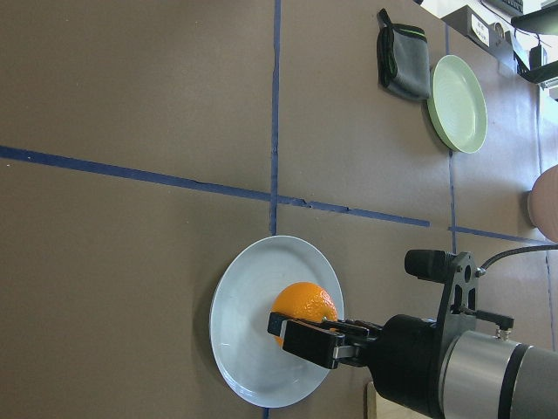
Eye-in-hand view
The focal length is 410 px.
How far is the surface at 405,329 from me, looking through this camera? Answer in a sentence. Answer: Relative to the camera, the surface at 405,329 sits at a depth of 0.328m.
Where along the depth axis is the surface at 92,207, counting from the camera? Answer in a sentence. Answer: By my estimate, the surface at 92,207 is 0.368m from the camera.
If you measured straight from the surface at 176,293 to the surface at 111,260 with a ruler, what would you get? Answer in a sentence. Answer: The Euclidean distance from the surface at 176,293 to the surface at 111,260 measures 0.072m.
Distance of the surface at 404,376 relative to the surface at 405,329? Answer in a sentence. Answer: The surface at 405,329 and the surface at 404,376 are 0.036m apart.
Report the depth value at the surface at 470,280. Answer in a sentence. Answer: The z-distance from the camera to the surface at 470,280 is 0.318m.
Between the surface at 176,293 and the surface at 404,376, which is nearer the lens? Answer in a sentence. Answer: Checking the surface at 404,376 against the surface at 176,293, the one with less depth is the surface at 404,376.
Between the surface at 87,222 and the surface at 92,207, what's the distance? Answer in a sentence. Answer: The distance from the surface at 87,222 to the surface at 92,207 is 0.014m.
